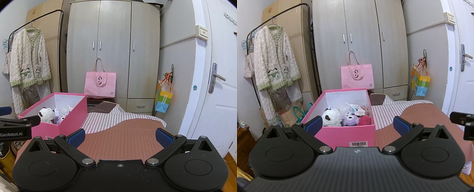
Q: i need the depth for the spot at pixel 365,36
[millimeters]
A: Around 1059 millimeters.
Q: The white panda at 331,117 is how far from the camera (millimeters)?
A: Around 340 millimeters.
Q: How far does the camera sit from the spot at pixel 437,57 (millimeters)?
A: Around 692 millimeters.
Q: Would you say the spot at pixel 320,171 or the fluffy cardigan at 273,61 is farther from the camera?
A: The fluffy cardigan at 273,61.
